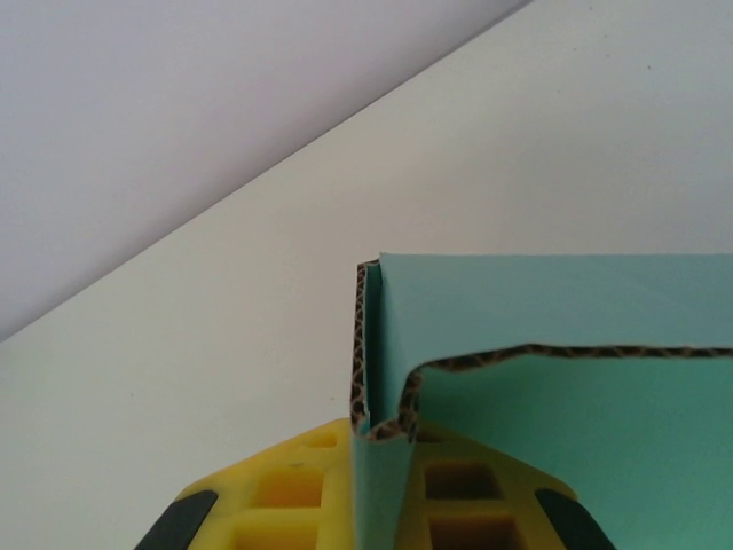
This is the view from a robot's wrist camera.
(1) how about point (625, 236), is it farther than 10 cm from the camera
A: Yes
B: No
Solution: A
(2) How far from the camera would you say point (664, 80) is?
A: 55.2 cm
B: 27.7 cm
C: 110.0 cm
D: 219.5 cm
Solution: B
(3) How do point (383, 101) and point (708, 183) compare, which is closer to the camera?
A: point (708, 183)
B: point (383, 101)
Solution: A
